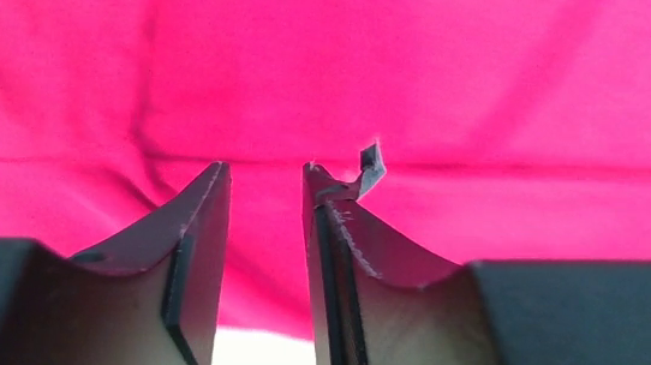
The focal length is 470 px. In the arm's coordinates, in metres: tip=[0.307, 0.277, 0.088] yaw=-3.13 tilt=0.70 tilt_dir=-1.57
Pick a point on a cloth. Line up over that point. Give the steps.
Cloth: pixel (123, 11)
Going straight down, the gripper lands at: (265, 131)
Gap right in the picture ~ -0.063 m
Gap up in the picture ~ 0.055 m
Picture right, in the arm's axes = (cos(yaw), sin(yaw)) = (cos(-3.13), sin(-3.13)) = (-1.000, -0.012)
Picture up, in the arm's axes = (-sin(yaw), cos(yaw)) = (0.012, -1.000)
Move = gap right * picture right + gap up * picture up = -0.063 * (-1.000, -0.012) + 0.055 * (0.012, -1.000) = (0.064, -0.054) m
New position = tip + move = (0.307, 0.277) + (0.064, -0.054) = (0.371, 0.223) m
Length of the move = sqrt(0.064**2 + (-0.054)**2) = 0.084 m
Lined up before the move (within 0.02 m)? 0.084 >= 0.02, so no
